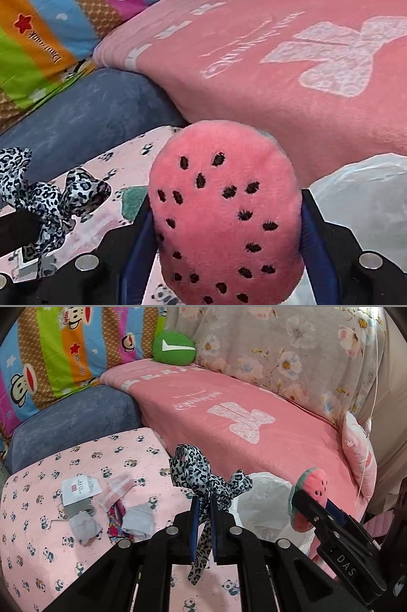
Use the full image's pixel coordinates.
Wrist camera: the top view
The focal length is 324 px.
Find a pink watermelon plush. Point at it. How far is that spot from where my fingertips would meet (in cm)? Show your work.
Where the fingertips would meet: pixel (231, 210), depth ~ 12.9 cm
Pink watermelon plush: pixel (227, 218), depth ~ 9.9 cm
Forward = object depth - fingertip depth = 9.9 - 12.9 = -3.0 cm
Right of the fingertips ~ -0.2 cm
Down from the fingertips ~ -0.6 cm
Straight-line distance = sqrt(forward**2 + right**2 + down**2) = sqrt((-3.0)**2 + (-0.2)**2 + (-0.6)**2) = 3.1 cm
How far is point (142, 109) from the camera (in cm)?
86.5
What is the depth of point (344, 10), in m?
0.643
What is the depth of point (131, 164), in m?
0.530
